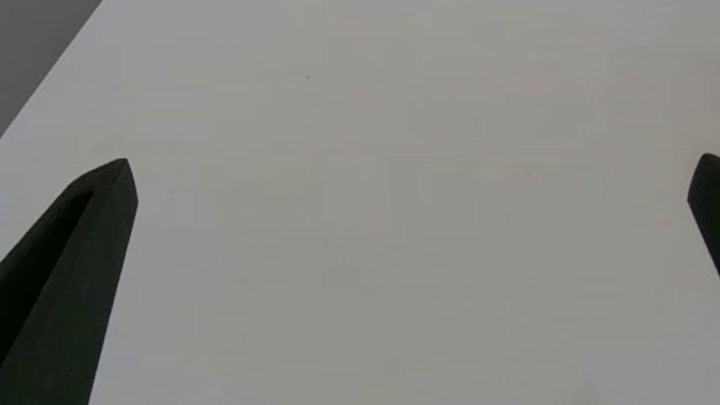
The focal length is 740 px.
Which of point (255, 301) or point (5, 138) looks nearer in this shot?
point (255, 301)

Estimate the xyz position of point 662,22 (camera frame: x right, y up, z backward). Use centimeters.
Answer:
(26.2, 15.6, -63.8)

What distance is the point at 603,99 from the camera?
53.8cm

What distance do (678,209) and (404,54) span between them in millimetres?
236

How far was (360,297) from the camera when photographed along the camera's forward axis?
1.249ft

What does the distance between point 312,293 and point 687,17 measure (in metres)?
0.458

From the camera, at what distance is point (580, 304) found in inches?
15.06

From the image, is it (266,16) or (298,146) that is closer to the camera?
(298,146)

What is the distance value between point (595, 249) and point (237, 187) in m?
0.211

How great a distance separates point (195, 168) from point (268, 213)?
0.207ft

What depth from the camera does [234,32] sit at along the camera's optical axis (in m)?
0.586

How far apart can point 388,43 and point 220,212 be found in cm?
23.0

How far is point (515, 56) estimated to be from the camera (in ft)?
1.893

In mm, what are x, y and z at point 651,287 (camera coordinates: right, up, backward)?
(157, -46, -393)

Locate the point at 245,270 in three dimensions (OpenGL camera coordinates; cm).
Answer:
(-6.0, -3.6, -39.2)

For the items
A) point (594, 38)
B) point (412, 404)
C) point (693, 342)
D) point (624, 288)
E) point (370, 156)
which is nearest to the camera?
point (412, 404)

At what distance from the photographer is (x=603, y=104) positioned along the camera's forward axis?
0.529 m

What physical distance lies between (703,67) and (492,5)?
7.14 inches

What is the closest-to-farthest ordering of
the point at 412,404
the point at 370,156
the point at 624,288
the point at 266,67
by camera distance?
the point at 412,404
the point at 624,288
the point at 370,156
the point at 266,67

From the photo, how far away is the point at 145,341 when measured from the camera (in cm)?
35.3

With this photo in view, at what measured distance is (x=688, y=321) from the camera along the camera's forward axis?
376 millimetres

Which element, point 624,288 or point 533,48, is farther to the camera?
point 533,48

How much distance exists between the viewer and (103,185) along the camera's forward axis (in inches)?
4.30
